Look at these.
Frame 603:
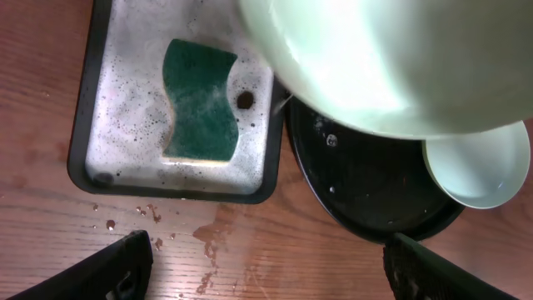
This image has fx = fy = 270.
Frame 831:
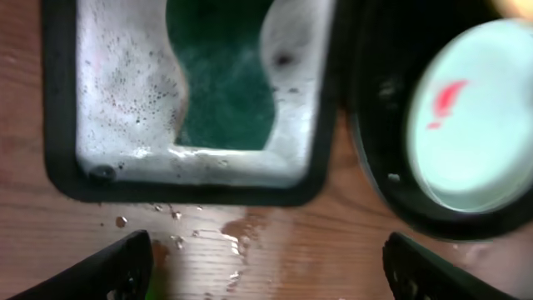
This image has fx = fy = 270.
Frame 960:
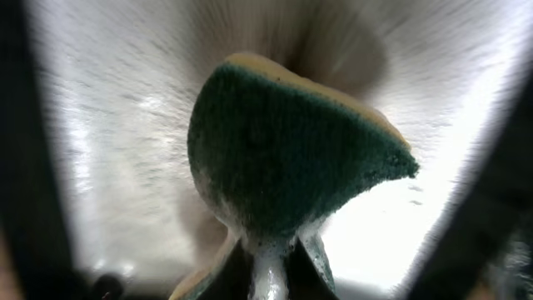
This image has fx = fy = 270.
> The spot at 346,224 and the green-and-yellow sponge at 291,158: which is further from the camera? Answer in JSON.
{"result": "spot at 346,224"}
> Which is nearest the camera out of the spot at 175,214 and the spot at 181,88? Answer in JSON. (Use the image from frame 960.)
{"result": "spot at 181,88"}
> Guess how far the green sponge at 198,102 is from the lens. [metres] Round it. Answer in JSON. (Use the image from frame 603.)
{"result_m": 0.28}
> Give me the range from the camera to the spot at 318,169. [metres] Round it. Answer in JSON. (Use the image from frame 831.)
{"result_m": 0.23}
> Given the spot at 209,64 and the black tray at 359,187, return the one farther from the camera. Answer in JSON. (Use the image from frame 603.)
{"result": "black tray at 359,187"}
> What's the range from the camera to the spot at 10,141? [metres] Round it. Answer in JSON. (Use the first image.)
{"result_m": 0.24}
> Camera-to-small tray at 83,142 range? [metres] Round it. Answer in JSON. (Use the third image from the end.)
{"result_m": 0.25}
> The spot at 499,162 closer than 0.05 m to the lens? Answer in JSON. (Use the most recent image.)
{"result": false}
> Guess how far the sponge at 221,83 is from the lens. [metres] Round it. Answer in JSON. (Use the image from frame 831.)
{"result_m": 0.19}
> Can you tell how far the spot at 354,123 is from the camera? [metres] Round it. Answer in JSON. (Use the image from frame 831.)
{"result_m": 0.24}
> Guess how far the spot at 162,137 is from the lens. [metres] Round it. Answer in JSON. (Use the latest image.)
{"result_m": 0.12}
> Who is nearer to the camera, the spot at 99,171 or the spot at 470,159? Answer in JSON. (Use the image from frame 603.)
{"result": "spot at 99,171"}
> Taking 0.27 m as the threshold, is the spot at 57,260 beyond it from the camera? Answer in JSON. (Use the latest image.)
{"result": false}
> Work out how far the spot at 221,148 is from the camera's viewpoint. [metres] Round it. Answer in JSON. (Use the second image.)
{"result_m": 0.21}
